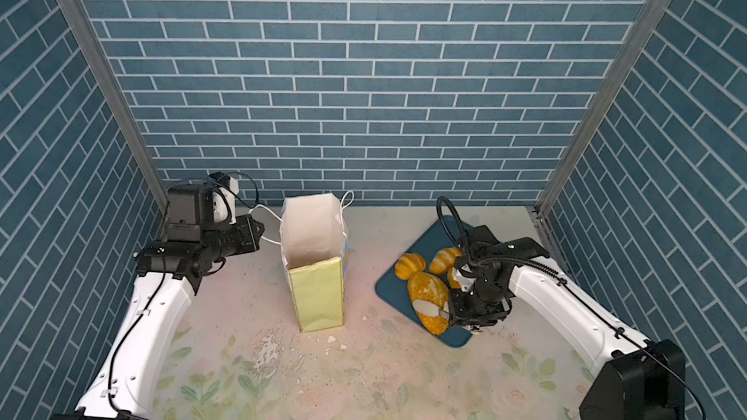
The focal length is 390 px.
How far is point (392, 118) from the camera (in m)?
1.041
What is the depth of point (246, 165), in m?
1.166
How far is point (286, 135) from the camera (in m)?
1.088
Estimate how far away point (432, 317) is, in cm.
92.0
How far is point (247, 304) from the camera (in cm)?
102.5
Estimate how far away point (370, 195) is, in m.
1.262
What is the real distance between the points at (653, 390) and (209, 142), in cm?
108.3
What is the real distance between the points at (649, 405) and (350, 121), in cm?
85.3
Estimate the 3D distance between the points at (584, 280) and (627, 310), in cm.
16.9
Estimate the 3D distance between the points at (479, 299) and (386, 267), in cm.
40.8
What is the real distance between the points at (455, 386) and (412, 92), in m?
0.719
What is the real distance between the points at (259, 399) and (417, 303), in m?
0.430
